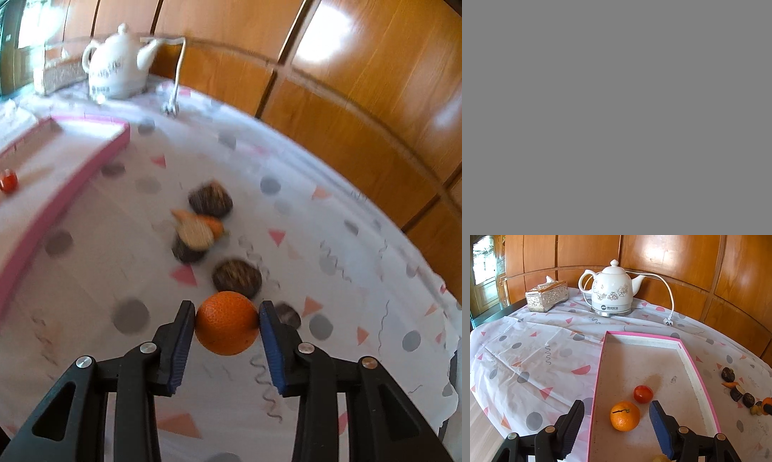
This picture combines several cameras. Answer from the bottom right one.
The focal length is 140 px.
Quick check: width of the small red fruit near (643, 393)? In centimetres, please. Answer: 3 cm
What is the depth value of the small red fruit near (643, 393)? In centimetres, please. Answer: 20 cm
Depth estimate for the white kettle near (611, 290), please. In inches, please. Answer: 15 in
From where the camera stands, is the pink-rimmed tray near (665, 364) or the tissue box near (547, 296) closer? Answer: the pink-rimmed tray
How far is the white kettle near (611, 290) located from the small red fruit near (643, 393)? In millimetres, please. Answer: 340 mm
